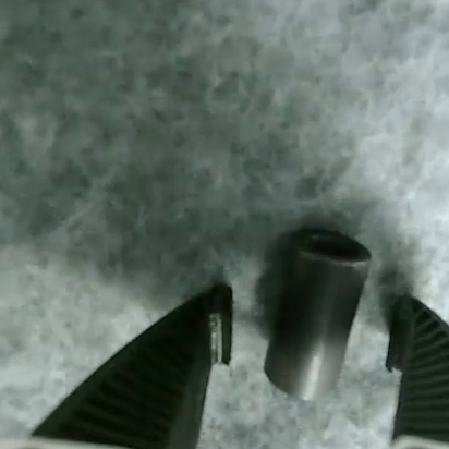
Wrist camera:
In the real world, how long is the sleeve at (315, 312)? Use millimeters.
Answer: 36 mm
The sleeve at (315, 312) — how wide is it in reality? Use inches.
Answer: 0.7 in
